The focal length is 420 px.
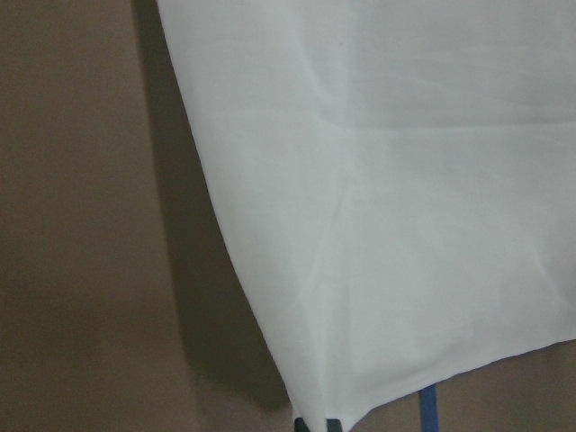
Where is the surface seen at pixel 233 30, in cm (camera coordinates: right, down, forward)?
(-2.3, -7.9, 17.5)

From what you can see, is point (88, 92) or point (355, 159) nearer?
point (88, 92)

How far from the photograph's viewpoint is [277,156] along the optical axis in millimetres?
179

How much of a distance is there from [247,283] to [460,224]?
0.12 m

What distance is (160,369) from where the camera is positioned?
16.5cm

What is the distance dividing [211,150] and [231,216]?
2.8 cm

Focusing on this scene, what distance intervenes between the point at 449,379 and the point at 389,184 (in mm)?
105

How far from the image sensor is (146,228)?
0.16 meters

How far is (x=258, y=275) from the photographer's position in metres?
0.17

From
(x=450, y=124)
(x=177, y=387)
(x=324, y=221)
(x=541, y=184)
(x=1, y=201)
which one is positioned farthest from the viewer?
(x=541, y=184)

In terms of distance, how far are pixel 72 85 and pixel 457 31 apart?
0.607 ft

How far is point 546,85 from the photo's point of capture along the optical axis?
0.782 ft

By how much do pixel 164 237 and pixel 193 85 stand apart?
0.06m

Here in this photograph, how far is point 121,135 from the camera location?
161mm

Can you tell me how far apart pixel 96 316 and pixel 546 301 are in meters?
0.23

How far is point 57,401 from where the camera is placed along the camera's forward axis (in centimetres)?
15.2

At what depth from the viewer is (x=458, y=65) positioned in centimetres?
21.7

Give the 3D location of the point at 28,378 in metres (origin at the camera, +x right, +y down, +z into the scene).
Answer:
(-0.093, 0.057, 0.149)

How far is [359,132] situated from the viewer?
7.78 inches

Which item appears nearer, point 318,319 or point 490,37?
point 318,319

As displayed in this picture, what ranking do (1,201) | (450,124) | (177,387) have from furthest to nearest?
1. (450,124)
2. (177,387)
3. (1,201)

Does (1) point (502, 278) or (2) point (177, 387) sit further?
(1) point (502, 278)

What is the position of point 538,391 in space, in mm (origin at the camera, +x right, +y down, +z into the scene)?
(142, 98, 236)
